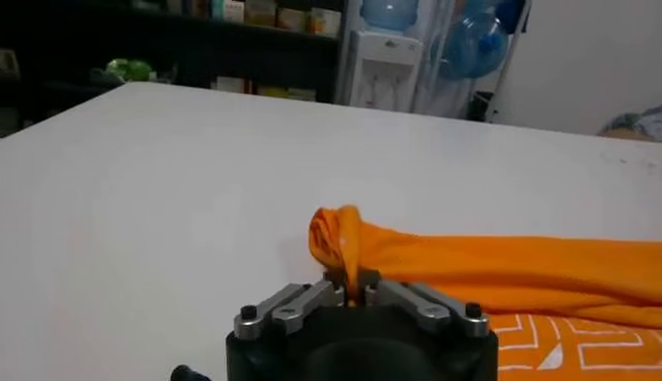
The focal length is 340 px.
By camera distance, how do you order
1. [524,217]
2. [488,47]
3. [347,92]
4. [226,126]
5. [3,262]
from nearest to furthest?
[3,262] < [524,217] < [226,126] < [488,47] < [347,92]

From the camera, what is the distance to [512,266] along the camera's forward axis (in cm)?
26.1

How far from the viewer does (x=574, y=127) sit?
212.3 cm

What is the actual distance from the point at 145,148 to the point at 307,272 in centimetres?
25.3

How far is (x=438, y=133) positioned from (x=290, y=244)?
1.329 ft

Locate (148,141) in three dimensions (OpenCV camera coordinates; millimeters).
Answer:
(-213, -60, 387)

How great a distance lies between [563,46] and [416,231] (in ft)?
7.160

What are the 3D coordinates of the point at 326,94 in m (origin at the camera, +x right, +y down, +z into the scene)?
(-0.044, -0.549, 1.889)

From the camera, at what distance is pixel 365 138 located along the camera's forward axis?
19.80 inches

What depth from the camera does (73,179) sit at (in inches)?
11.66

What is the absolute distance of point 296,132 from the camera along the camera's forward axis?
1.590 ft

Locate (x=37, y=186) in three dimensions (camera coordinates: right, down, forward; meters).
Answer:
(-0.246, -0.006, 0.279)

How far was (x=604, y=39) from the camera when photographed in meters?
1.884

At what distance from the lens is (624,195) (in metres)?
0.442

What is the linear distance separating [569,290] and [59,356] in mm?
324

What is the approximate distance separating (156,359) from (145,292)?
0.049 meters

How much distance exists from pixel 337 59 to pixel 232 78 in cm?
55.6

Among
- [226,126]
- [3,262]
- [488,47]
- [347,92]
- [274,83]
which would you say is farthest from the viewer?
[274,83]

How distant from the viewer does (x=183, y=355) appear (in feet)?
0.556

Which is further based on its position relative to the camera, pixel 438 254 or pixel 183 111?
pixel 183 111

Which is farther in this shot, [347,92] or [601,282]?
[347,92]

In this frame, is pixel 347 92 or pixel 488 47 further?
pixel 347 92

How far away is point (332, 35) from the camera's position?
5.109ft
